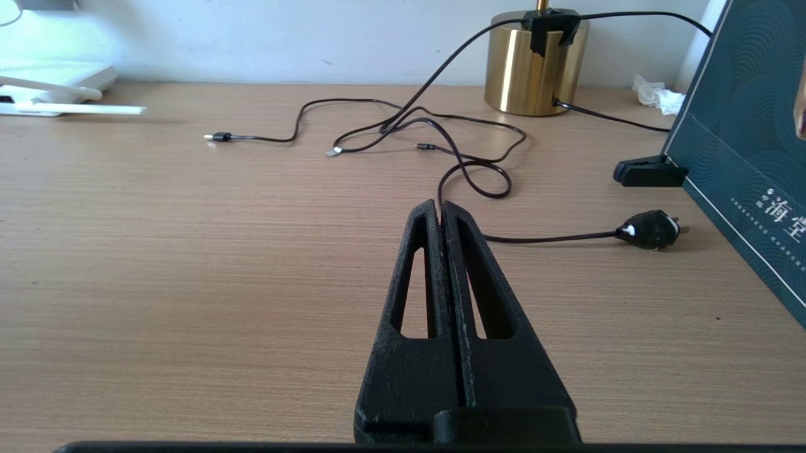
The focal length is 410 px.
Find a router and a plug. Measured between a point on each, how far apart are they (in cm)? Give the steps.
Router: pixel (46, 87), depth ≈ 50.7 cm
Plug: pixel (650, 230), depth ≈ 33.5 cm
Offset in the image plane ≈ 67.5 cm
Depth offset = 50.7 - 33.5 = 17.2 cm
Total distance = sqrt(offset in the image plane^2 + depth offset^2) = sqrt(67.5^2 + 17.2^2) = 69.7 cm
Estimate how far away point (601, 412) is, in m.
0.232
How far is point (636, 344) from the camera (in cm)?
26.8
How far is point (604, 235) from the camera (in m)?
0.345
